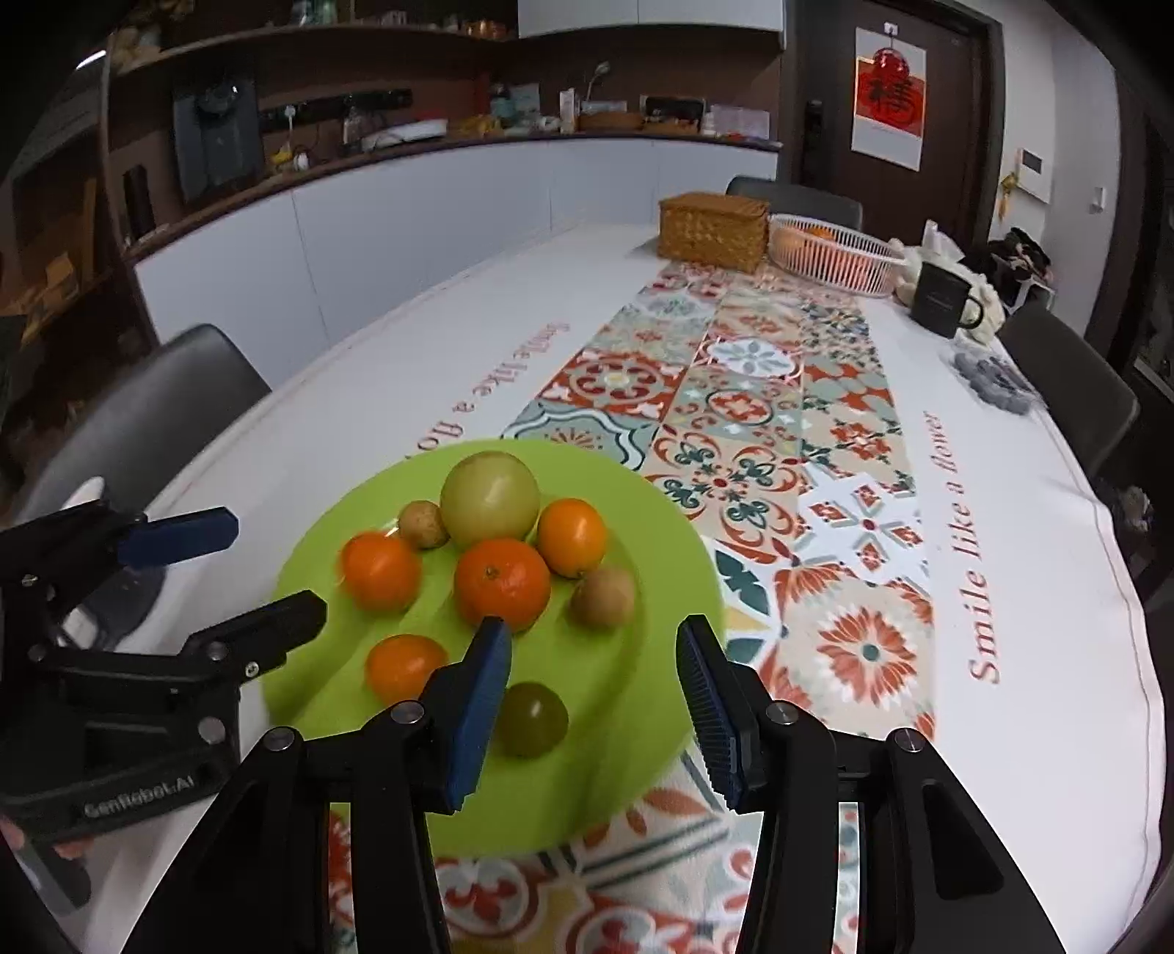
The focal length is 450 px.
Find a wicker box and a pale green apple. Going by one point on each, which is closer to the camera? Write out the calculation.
Wicker box: at (714, 230), depth ~ 57.2 cm
Pale green apple: at (490, 494), depth ~ 20.2 cm
Comparison: 20.2 < 57.2
Closer to the camera: pale green apple
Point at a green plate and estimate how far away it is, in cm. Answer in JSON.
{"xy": [624, 764], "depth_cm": 14.4}
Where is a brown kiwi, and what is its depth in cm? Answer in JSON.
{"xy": [604, 595], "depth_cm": 18.7}
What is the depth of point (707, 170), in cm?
129.1
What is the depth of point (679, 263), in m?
0.62
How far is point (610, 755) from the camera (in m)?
0.15
